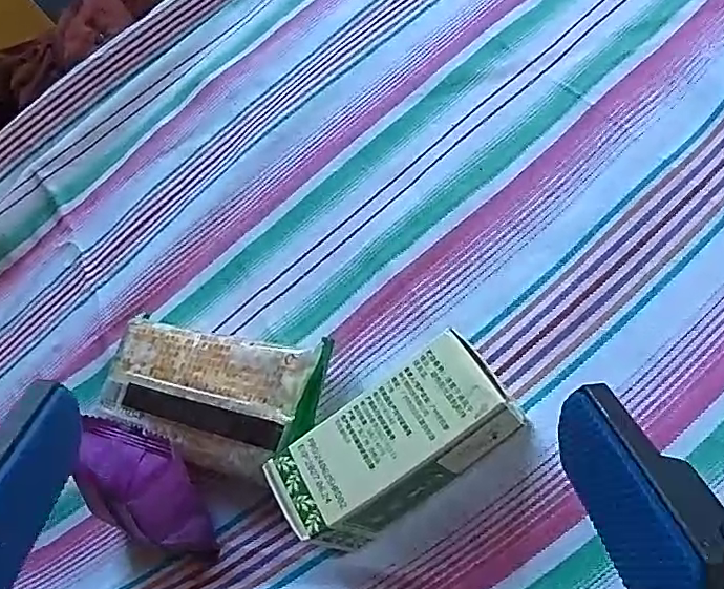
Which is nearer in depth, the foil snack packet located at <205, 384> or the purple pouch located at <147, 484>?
The purple pouch.
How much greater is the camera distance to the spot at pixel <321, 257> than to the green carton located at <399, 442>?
3.2 in.
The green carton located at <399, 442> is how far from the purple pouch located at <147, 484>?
3.4 in.
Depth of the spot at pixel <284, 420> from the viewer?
8.4 in.
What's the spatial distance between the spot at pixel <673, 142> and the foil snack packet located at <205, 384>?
7.6 in.
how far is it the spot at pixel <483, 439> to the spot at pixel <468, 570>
1.6 in.
